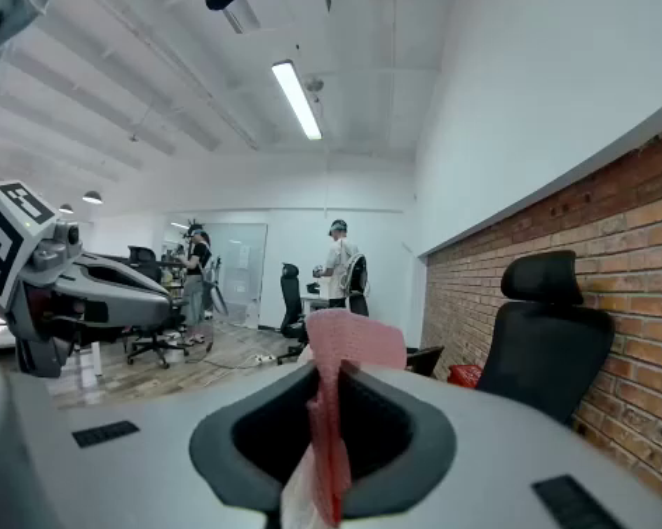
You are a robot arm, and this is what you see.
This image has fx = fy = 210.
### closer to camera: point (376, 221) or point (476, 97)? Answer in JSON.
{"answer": "point (476, 97)"}

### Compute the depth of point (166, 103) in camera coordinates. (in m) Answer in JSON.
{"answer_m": 2.26}

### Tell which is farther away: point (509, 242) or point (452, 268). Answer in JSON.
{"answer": "point (452, 268)"}

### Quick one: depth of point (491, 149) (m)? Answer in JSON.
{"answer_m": 0.92}

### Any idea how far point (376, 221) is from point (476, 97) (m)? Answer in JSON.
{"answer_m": 2.38}

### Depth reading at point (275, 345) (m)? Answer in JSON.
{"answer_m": 2.95}

